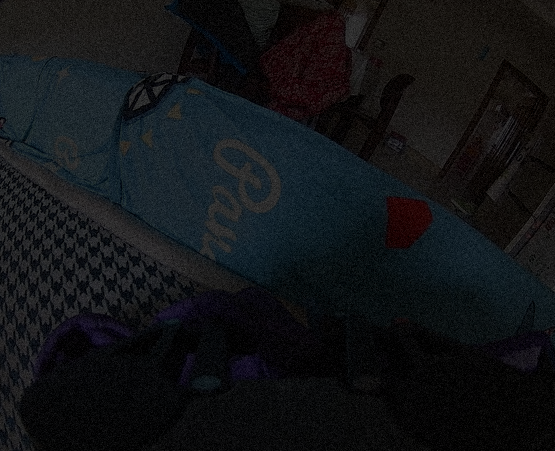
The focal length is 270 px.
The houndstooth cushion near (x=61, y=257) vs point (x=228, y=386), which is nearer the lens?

point (x=228, y=386)

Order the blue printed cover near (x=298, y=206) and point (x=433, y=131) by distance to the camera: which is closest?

the blue printed cover near (x=298, y=206)

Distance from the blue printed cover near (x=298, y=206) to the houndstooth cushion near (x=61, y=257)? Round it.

28cm

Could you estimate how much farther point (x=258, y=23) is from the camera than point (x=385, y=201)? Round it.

74cm

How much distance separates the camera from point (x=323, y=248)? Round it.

28cm

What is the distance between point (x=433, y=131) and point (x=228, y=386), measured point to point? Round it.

387cm

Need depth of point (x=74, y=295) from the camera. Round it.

22cm

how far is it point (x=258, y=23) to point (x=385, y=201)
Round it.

119cm

